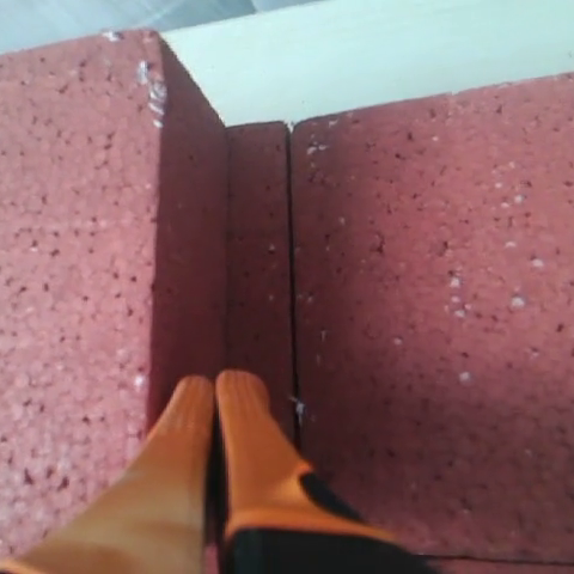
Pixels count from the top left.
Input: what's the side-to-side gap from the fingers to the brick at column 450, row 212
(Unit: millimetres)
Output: right by 60
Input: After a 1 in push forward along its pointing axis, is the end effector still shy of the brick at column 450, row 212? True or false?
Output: true
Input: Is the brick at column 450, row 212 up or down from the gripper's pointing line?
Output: up
